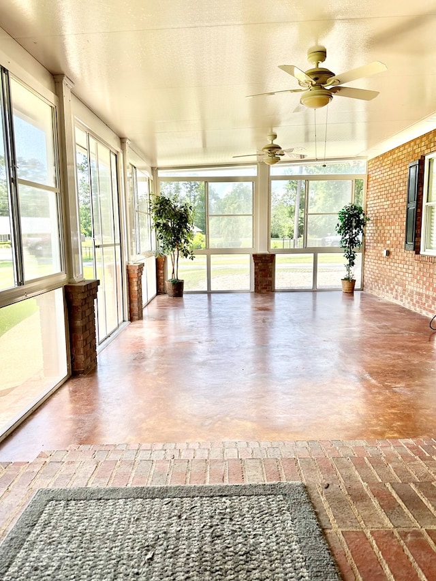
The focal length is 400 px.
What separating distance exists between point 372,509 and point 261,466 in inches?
23.3

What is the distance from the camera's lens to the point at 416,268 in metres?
6.92

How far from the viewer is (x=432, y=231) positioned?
652 centimetres

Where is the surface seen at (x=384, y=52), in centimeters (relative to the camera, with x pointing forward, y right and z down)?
(346, 145, -207)

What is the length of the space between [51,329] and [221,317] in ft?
11.1

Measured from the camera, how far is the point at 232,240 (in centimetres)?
952

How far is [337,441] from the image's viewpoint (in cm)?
256

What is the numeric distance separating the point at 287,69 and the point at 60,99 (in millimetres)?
2176

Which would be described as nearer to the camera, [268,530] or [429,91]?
[268,530]

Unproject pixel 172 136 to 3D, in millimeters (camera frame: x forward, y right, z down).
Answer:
(6387, -738, -2472)

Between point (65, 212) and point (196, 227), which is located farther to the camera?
point (196, 227)

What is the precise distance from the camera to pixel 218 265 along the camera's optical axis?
964 cm

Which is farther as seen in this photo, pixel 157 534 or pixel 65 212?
pixel 65 212

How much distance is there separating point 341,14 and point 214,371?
3.19 metres

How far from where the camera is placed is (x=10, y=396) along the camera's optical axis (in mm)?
3082

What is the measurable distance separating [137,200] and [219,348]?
4.02 m

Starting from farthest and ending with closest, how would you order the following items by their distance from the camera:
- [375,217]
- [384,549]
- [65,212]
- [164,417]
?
[375,217], [65,212], [164,417], [384,549]

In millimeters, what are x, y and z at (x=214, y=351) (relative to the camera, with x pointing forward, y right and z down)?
(4766, -45, 735)

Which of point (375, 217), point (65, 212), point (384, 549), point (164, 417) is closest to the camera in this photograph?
point (384, 549)

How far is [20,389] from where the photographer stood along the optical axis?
3.22m

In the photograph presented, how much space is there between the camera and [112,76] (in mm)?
3785

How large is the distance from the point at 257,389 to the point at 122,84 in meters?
3.28

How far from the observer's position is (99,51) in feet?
10.7
